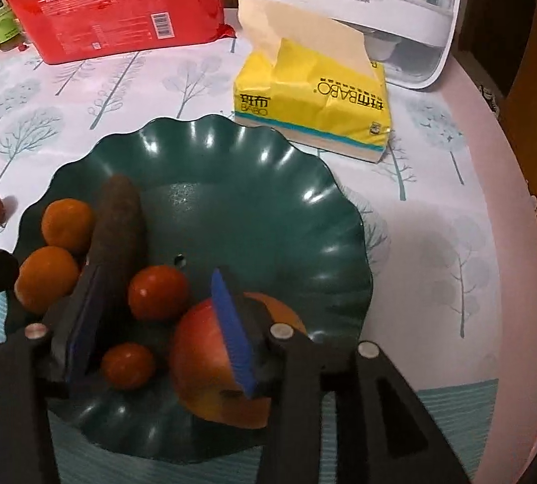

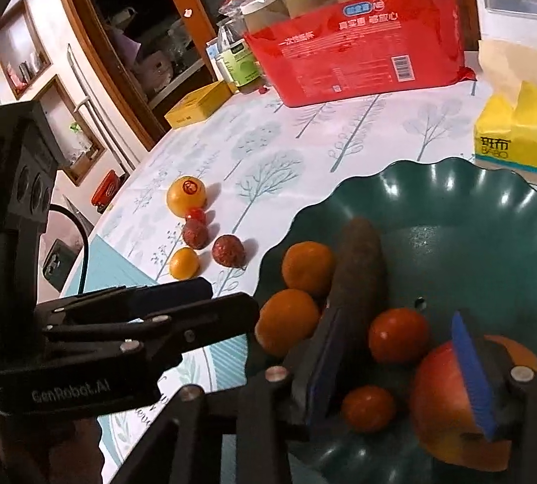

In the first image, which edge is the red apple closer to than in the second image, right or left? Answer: left
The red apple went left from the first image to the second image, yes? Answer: no
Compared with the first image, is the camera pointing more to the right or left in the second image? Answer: left
